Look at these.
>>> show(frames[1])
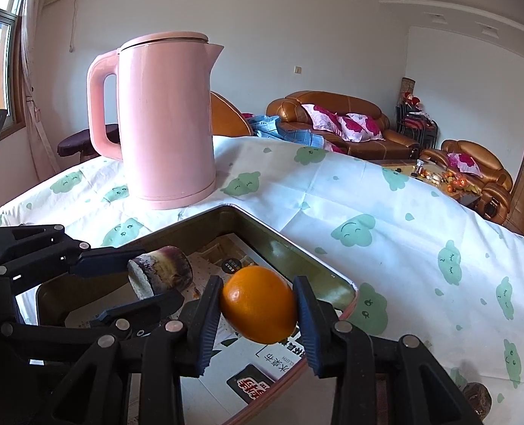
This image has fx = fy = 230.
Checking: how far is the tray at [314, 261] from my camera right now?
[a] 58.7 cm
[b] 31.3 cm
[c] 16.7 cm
c
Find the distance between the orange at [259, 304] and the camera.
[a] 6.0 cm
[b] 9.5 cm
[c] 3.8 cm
b
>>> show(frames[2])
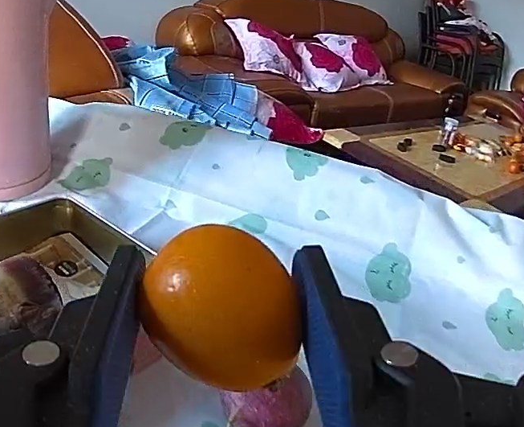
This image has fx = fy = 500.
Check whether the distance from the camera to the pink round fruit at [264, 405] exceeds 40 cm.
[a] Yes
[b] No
b
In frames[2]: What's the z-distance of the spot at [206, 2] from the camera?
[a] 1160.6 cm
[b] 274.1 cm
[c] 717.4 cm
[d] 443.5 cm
b
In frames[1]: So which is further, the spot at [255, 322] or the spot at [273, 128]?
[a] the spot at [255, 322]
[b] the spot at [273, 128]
b
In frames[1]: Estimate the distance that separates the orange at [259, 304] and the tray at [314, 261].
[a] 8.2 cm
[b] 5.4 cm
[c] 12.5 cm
a
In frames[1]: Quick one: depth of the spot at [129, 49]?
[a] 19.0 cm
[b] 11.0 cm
a
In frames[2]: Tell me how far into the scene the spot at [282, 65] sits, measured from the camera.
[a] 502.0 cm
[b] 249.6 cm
b
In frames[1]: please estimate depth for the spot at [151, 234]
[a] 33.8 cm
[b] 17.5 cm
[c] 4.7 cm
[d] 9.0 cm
b
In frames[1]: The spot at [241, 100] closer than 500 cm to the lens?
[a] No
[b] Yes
b
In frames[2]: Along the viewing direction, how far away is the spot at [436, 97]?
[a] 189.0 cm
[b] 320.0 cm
b
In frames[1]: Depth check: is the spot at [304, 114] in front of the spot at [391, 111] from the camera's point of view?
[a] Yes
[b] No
a
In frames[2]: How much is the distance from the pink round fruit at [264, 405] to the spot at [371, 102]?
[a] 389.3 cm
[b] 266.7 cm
b
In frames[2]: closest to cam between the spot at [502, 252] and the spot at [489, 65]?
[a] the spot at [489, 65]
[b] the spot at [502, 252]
b
